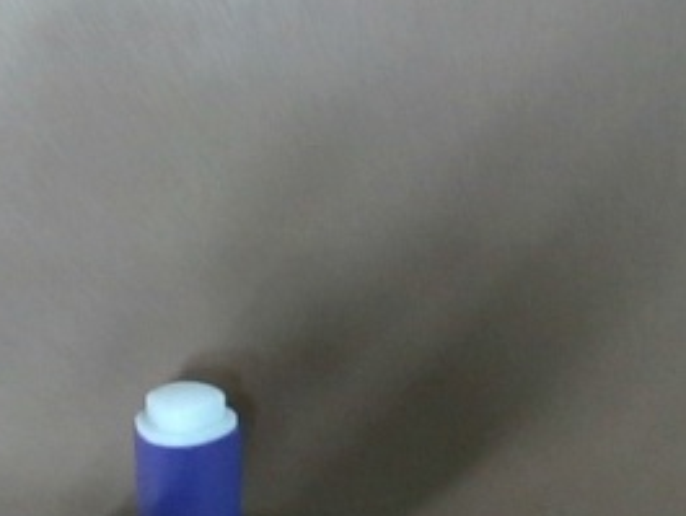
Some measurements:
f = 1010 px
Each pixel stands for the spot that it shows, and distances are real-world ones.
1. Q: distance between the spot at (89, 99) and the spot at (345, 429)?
66 mm.
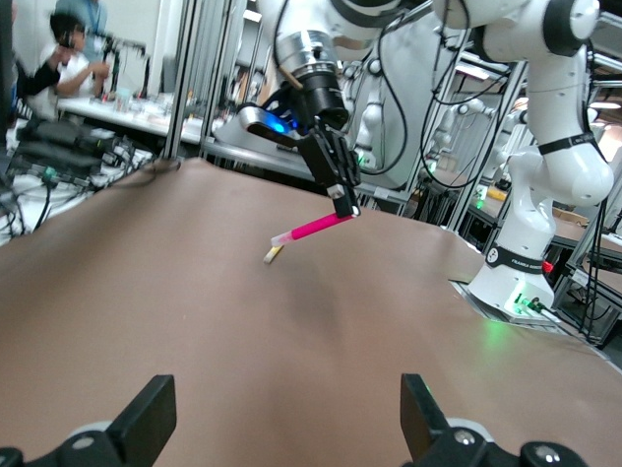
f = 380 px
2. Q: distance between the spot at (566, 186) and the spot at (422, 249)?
524 mm.
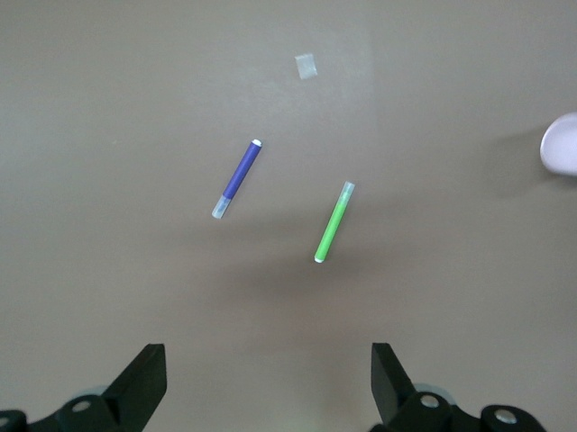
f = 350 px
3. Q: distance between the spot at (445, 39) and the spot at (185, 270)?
512 mm.
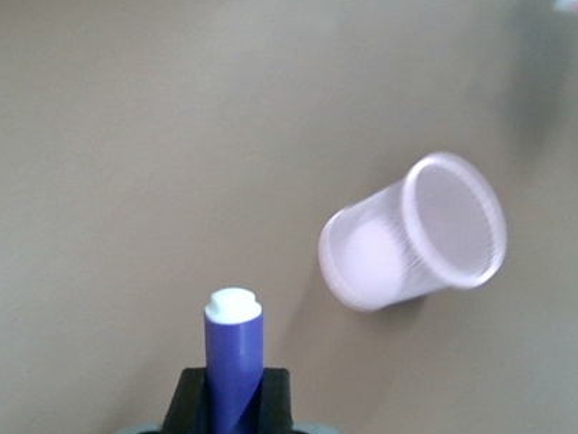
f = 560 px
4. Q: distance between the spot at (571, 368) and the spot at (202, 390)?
502 mm.
